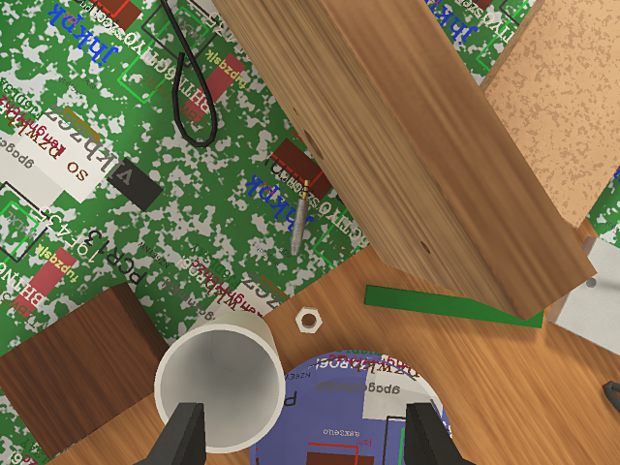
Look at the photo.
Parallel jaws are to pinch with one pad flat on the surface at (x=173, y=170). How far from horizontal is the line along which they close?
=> 90 deg
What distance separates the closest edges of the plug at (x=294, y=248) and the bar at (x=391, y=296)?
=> 2.1 in
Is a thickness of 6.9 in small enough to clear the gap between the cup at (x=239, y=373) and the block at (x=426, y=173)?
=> No
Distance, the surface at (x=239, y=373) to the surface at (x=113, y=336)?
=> 3.4 in
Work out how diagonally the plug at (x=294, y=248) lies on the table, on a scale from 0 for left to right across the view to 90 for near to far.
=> 79 deg
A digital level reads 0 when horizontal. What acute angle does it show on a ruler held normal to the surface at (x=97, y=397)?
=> 90 deg
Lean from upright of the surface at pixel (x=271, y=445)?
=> 55 deg
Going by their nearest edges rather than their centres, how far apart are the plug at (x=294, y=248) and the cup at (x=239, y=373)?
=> 1.9 in
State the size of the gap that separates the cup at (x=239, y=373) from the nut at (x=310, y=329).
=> 0.7 in
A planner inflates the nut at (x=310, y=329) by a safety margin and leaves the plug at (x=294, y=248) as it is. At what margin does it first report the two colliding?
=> 1.4 in
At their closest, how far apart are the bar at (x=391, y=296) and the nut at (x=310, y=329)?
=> 1.2 in
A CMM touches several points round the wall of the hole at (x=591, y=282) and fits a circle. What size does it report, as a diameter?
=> 0.3 in
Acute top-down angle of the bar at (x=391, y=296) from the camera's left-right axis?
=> 8 deg
